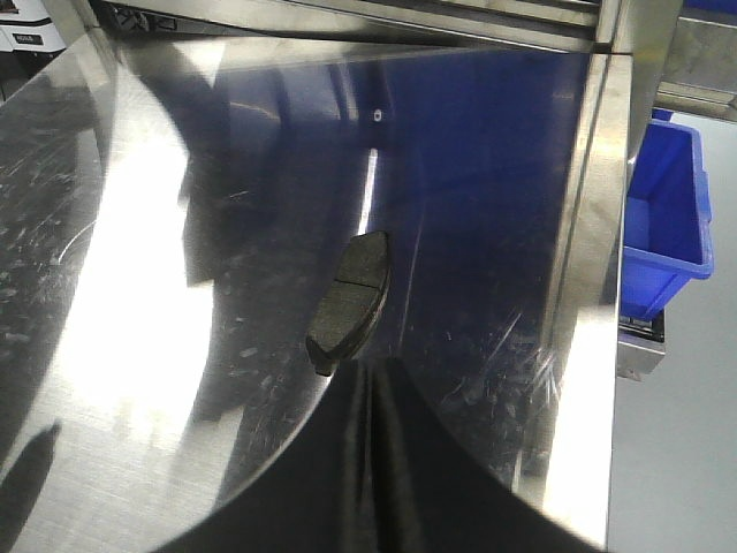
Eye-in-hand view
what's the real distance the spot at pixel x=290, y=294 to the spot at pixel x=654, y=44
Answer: 39.4 cm.
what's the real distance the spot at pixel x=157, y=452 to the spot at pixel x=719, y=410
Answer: 111.6 cm.
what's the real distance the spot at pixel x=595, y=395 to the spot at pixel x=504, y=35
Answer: 38.7 cm.
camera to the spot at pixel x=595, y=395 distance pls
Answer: 31.2 cm.
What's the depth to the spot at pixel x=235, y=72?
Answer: 58.3 cm.
